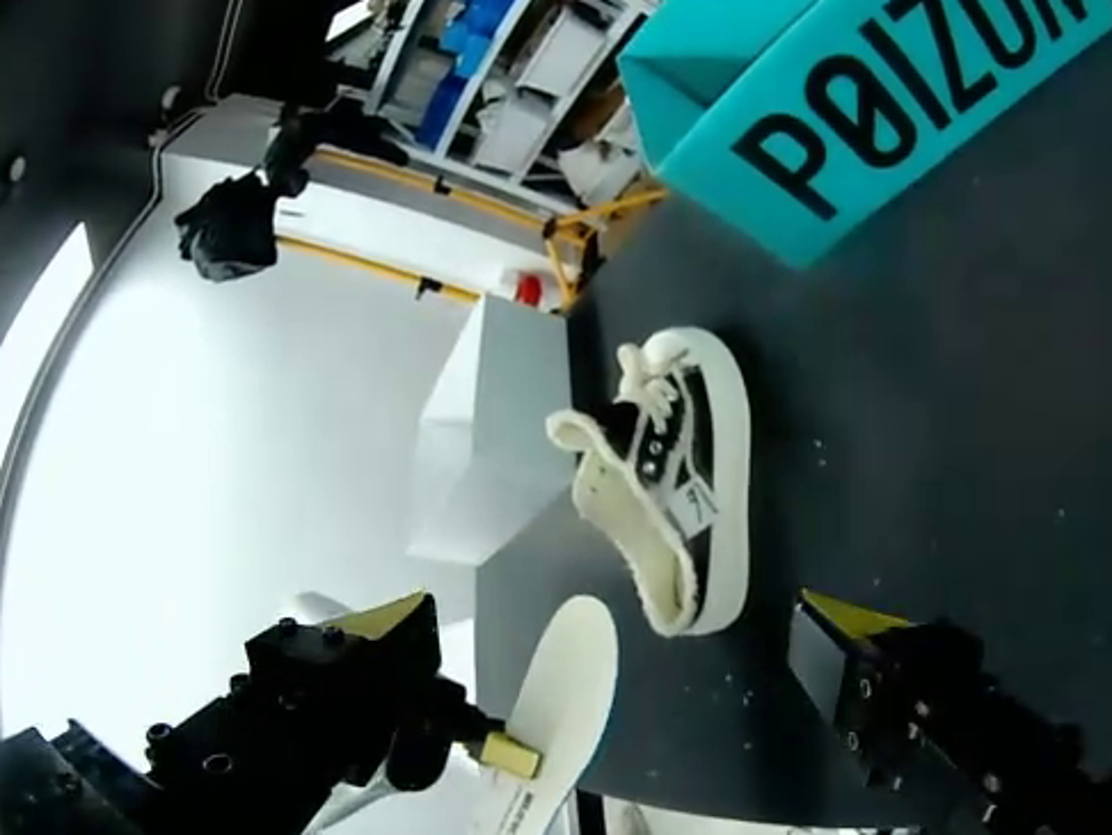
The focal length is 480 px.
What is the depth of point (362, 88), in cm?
193.0
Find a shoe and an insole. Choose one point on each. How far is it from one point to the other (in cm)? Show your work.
Shoe: pixel (678, 474), depth ≈ 34.4 cm
Insole: pixel (547, 737), depth ≈ 28.1 cm
Difference across the image ≈ 20.1 cm
Depth difference = 34.4 − 28.1 = 6.3 cm
Straight-line distance = √(difference across the image² + depth difference²) = √(20.1² + 6.3²) = 21.1 cm
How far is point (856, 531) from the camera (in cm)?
27.6
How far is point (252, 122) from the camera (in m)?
1.559
